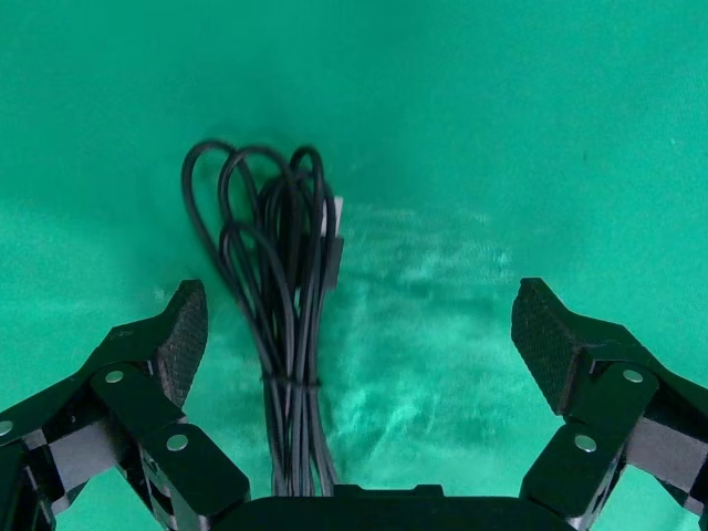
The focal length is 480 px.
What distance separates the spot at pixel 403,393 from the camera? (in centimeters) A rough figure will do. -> ~18 cm
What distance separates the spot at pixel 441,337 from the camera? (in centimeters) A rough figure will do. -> ~18 cm
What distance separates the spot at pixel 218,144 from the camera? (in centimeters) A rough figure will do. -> ~14 cm
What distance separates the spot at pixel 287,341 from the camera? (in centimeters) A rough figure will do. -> ~16 cm
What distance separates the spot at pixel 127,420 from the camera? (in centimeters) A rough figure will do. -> ~8 cm
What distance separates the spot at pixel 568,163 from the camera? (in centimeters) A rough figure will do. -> ~17 cm
